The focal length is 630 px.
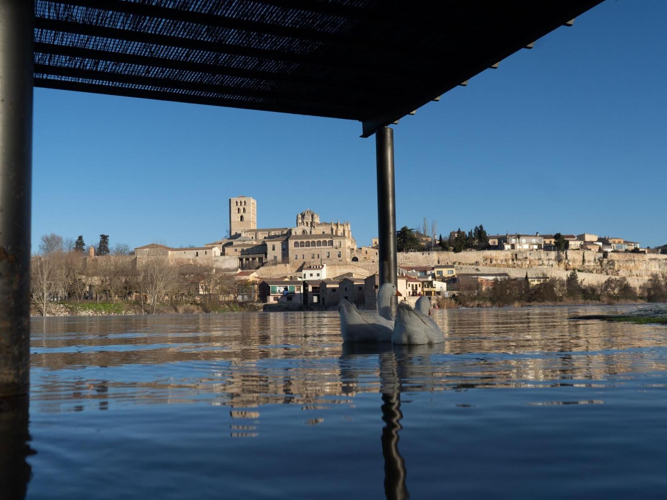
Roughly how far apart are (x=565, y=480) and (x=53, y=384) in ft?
18.2

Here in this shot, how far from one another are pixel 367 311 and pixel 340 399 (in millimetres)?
8268

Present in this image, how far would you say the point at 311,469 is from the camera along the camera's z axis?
2.89 meters

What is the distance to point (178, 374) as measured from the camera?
770 centimetres

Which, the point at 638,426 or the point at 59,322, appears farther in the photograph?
the point at 59,322

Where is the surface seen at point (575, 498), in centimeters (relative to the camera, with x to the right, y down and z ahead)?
(92, 95, 243)

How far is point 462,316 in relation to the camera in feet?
138

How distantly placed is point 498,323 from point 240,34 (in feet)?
65.1

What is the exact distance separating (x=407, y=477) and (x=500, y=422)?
59.0 inches

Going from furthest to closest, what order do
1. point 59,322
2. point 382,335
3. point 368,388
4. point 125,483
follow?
point 59,322, point 382,335, point 368,388, point 125,483

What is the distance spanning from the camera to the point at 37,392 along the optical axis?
5.86 meters

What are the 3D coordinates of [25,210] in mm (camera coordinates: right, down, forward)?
(-2430, -309, 4936)

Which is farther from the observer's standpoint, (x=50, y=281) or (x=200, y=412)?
(x=50, y=281)

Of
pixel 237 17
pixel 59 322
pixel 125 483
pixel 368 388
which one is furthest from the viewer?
pixel 59 322

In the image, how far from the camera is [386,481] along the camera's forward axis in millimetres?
2691

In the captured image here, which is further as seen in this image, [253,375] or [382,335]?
[382,335]

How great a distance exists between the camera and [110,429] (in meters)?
3.95

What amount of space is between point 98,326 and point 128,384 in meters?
26.4

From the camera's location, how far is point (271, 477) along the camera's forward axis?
9.01 feet

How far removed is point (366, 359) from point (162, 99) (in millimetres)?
6203

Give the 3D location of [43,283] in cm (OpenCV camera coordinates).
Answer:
(-3298, 379, 7119)

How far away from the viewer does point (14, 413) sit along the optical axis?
435 cm

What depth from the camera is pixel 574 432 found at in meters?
3.68
